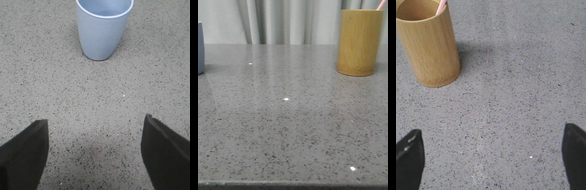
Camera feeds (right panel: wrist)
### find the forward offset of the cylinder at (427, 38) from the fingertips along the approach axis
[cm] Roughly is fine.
approximately 23 cm

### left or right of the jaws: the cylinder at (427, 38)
left

